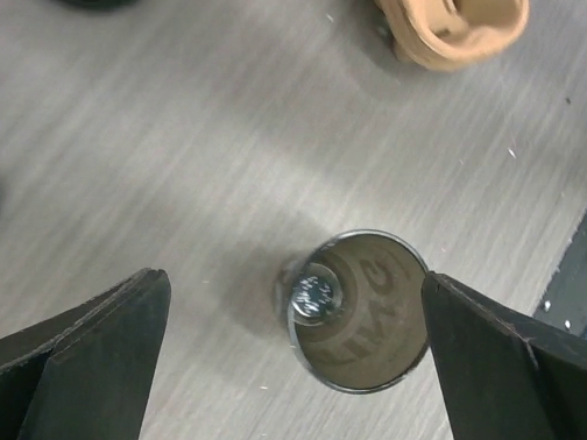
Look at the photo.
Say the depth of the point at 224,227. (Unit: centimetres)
about 32.0 centimetres
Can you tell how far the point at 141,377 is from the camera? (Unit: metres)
about 0.125 metres
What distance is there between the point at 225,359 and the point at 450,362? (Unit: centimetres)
about 21.9 centimetres
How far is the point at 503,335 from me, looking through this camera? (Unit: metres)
about 0.091 metres
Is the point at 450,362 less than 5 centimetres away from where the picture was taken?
no
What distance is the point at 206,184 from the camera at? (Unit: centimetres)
about 31.9 centimetres
